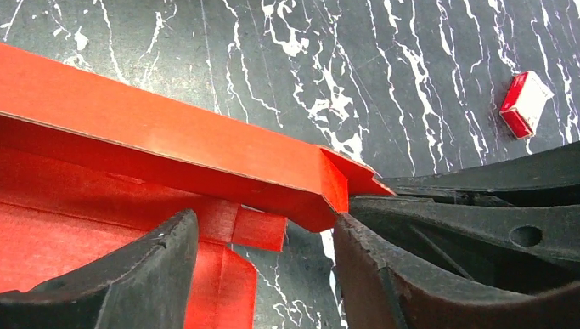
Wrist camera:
Question: whether the surface at (341, 200) is farther from the viewer than the surface at (332, 24)
Reply YES or NO.
Answer: NO.

Question: What's the distance from my viewpoint to the surface at (11, 38), in metres?
Answer: 0.168 m.

Question: Depth estimate for the surface at (422, 265), please. Measure in metres.
Answer: 0.093 m.

Question: Depth reading at the surface at (351, 127), in metres?
Answer: 0.271 m.

Question: the depth at the surface at (54, 252), in metres?
Answer: 0.156 m.

Question: What's the depth to the surface at (353, 279), in metres?
Answer: 0.112 m.

Question: Let me check the distance from the surface at (54, 252) to the surface at (351, 127). Measure in metres.
Answer: 0.200 m.

